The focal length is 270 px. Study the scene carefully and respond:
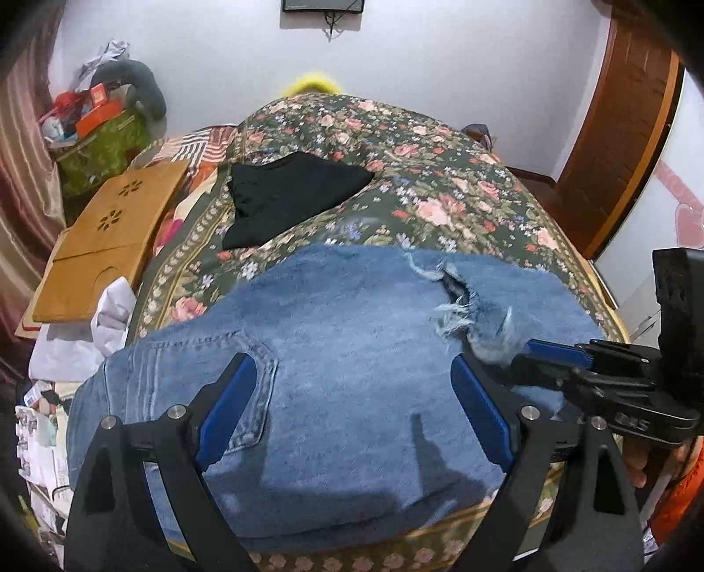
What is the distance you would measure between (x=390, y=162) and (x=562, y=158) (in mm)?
2353

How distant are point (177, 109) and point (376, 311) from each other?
1.669m

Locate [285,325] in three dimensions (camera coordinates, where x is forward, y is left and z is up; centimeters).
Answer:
(21.0, 5.4, -3.3)

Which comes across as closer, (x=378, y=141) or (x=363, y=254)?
(x=363, y=254)

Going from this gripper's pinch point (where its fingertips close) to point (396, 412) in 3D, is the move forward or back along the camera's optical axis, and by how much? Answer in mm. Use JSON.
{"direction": "forward", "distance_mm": 26}

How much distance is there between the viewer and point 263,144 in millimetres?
555

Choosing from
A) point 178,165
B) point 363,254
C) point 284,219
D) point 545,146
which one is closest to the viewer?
point 363,254

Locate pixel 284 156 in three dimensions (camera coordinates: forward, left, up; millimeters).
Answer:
(541, 153, 283)

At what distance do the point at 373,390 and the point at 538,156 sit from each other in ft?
7.993

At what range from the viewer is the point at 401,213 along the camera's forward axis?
0.335m

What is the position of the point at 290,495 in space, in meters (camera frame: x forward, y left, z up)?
(0.118, 0.036, -0.124)

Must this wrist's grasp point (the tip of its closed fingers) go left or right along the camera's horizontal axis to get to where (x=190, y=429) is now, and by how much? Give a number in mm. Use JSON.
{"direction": "left", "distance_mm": 48}

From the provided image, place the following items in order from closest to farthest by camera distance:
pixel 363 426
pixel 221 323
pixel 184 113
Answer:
pixel 363 426 < pixel 221 323 < pixel 184 113

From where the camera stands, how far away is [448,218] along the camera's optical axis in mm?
355

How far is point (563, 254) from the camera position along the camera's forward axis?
0.392 m

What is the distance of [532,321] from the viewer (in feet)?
0.714

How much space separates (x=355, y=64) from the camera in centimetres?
110.5

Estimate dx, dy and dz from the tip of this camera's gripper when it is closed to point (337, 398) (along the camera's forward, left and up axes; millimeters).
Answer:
(33, 10, -40)

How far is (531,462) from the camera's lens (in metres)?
0.046

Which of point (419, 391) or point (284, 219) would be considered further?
point (284, 219)

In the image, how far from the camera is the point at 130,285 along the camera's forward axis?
0.341 metres

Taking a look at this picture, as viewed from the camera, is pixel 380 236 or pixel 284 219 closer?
pixel 380 236

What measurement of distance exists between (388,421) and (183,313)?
255mm

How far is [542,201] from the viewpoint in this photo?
1656mm

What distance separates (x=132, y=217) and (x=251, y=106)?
1.138 m

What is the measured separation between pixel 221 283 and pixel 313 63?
1395mm

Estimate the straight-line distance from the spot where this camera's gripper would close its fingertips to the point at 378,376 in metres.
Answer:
0.056
